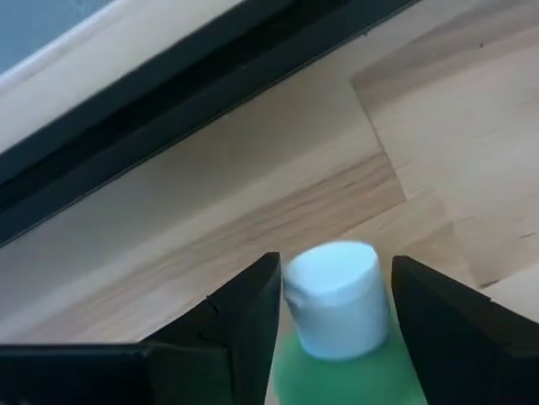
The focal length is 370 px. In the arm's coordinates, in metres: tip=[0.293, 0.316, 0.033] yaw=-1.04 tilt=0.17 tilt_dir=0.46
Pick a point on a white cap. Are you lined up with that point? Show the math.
White cap: at (332, 295)
Spot straight below the gripper: (337, 269)
Gap right in the picture ≈ -0.002 m
Gap up in the picture ≈ -0.002 m
Picture right, in the arm's axes = (cos(yaw), sin(yaw)) = (cos(-1.04), sin(-1.04)) = (0.506, -0.862)
Picture up, in the arm's axes = (-sin(yaw), cos(yaw)) = (0.862, 0.506)
Move = gap right * picture right + gap up * picture up = -0.002 * (0.506, -0.862) + (-0.002) * (0.862, 0.506) = (-0.003, 0.001) m
Goal = tip + move = (0.293, 0.316) + (-0.003, 0.001) = (0.290, 0.317) m
Length of the move = sqrt((-0.003)^2 + 0.001^2) = 0.003 m
Lined up (within 0.02 m)? 0.003 < 0.02, so yes
